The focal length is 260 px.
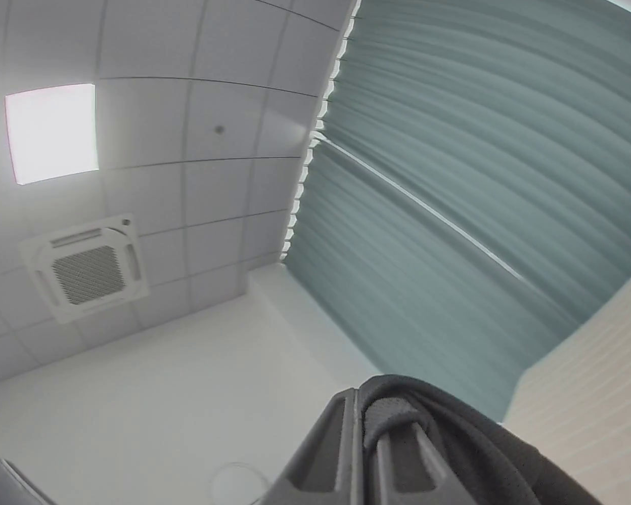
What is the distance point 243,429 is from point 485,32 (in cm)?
349.8

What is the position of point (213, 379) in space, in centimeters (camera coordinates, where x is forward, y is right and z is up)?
(237.9, -103.3, -122.8)

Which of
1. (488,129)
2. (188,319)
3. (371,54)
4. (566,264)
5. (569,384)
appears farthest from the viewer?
(188,319)

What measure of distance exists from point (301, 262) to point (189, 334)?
1.48 metres

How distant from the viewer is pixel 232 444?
6.428 ft

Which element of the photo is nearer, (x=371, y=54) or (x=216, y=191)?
(x=371, y=54)

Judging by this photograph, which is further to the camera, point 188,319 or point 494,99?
point 188,319

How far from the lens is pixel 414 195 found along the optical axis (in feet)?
5.73

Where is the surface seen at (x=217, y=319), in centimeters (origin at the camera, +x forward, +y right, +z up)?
(290.2, -113.3, -75.2)

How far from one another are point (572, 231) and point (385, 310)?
1586 millimetres

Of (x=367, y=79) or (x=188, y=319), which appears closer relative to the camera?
(x=367, y=79)

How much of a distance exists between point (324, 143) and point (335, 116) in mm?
277

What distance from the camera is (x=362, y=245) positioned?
7.438 feet

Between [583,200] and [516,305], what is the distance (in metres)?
0.77

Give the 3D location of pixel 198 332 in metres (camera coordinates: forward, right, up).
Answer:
(2.727, -1.289, -0.859)

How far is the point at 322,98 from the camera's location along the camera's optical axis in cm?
219.3

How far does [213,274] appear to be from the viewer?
2.78 metres

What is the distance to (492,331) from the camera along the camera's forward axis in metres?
1.51

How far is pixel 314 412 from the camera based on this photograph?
2.27 m

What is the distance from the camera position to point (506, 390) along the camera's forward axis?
4.897 ft

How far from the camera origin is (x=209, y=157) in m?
1.97

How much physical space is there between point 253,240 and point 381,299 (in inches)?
59.24

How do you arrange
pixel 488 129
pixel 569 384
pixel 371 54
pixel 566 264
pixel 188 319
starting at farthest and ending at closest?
pixel 188 319, pixel 371 54, pixel 488 129, pixel 566 264, pixel 569 384
